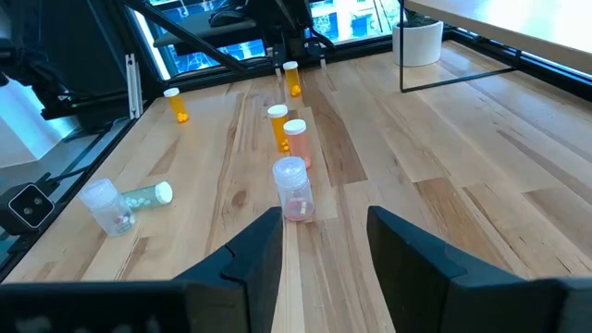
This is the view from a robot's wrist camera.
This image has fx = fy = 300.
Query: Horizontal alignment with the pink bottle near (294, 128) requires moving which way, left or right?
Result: left
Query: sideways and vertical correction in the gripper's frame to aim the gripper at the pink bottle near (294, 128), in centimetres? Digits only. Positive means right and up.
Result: [-2.0, -2.3]
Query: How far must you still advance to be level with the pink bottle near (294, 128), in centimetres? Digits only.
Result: 24.4
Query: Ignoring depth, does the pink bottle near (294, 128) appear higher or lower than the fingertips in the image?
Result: higher
